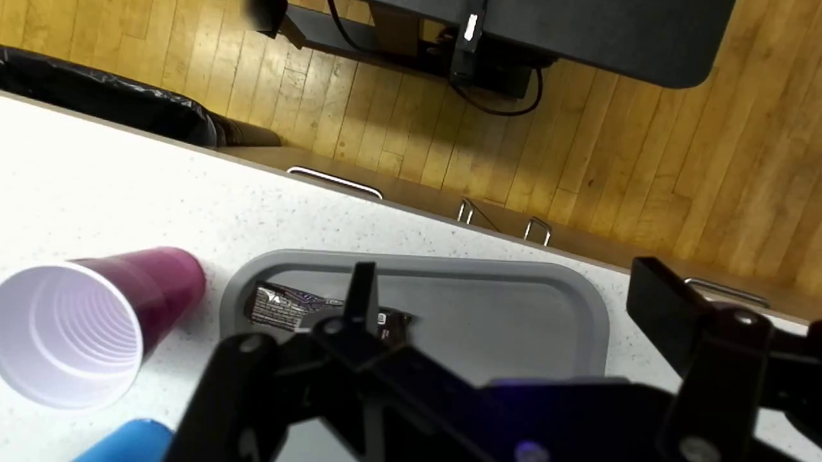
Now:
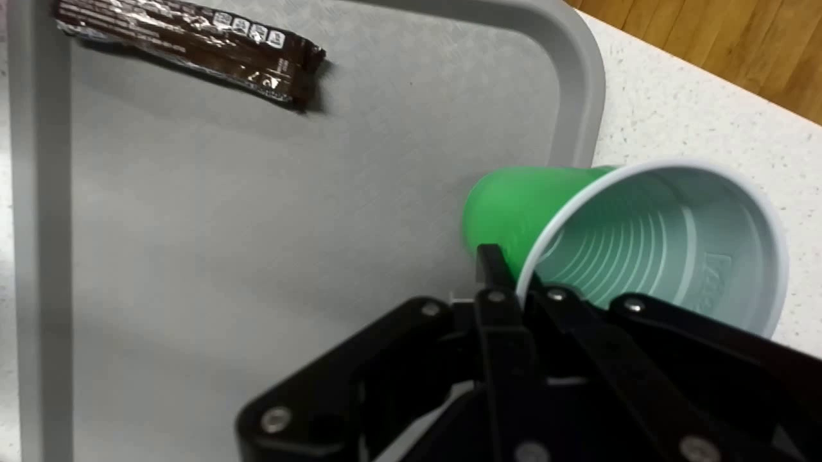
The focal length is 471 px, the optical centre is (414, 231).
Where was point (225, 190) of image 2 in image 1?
hidden
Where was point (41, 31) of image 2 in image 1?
[240, 324]
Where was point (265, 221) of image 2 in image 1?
hidden
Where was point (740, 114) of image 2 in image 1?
hidden
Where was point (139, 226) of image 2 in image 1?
hidden
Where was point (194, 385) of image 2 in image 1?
out of view
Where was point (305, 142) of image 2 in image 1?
hidden
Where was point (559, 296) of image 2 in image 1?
on the gripper
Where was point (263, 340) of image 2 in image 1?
out of view
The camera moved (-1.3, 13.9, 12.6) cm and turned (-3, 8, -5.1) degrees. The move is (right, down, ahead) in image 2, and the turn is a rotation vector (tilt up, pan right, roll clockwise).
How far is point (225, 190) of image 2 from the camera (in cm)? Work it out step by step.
Same point in image 1: hidden, so can't triangulate
Depth by eye: about 26.5 cm
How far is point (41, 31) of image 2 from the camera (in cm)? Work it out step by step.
Same point in image 1: (240, 324)
Lens distortion: small
Without the rotation = (240, 324) rotated by (3, -8, 5.1) degrees = (155, 284)
Disparity in y = 284 - 31 = 253 px
Pixels from centre = 284 - 231 = 53 px
Depth = (focal length * move down - pixels from centre * move ahead) / disparity = (471 * 13.9 - 53 * 12.6) / 253 = (6546.9 - 667.8) / 253 = 5879.1 / 253 = 23.2 cm
